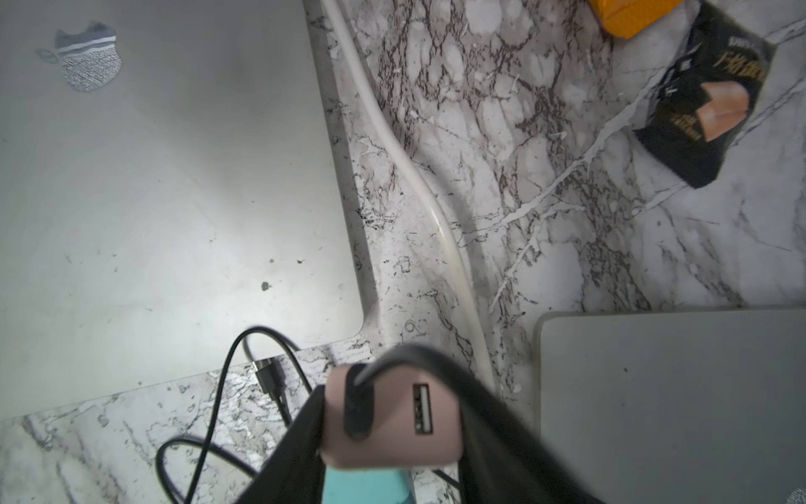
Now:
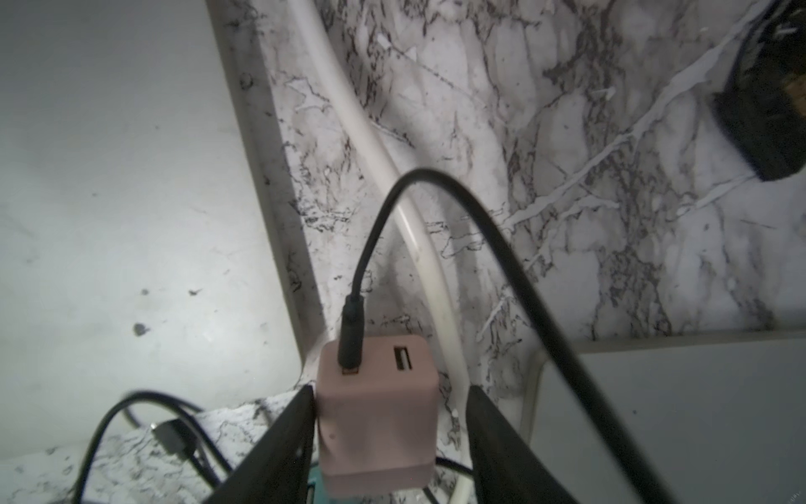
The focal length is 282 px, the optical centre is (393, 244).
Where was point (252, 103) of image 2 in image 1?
[337, 152]
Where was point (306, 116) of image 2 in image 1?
[368, 158]
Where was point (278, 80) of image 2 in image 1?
[352, 139]
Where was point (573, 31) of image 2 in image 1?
[532, 101]
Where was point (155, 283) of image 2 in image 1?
[278, 255]
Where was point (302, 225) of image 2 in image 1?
[364, 225]
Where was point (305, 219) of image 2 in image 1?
[365, 221]
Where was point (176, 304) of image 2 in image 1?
[288, 269]
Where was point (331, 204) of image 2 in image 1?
[382, 211]
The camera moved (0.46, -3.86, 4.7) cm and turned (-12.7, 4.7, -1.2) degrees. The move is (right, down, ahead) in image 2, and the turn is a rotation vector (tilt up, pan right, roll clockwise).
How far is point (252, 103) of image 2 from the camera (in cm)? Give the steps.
In image 1: (337, 152)
Lens distortion: small, but non-square pixels can throw off triangulation
Depth by eye ~ 9.3 cm
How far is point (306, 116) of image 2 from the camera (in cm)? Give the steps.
In image 1: (368, 158)
Lens distortion: small, but non-square pixels can throw off triangulation
Depth by eye ~ 9.5 cm
